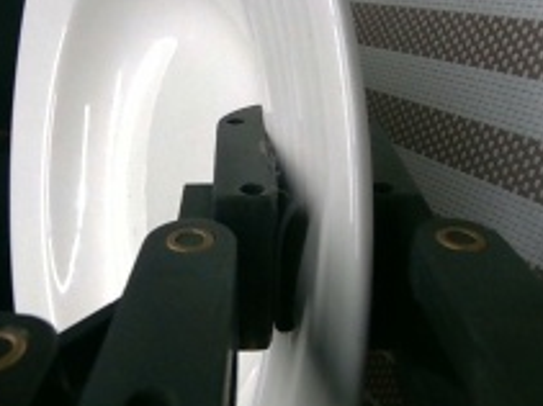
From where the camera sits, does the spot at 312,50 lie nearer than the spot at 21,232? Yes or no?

yes

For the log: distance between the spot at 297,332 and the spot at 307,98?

Around 36 mm, point to point.

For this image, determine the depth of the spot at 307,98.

About 86 mm from the camera.

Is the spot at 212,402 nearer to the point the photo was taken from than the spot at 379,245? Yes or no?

yes

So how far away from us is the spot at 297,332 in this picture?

The camera is 88 mm from the spot at 297,332.

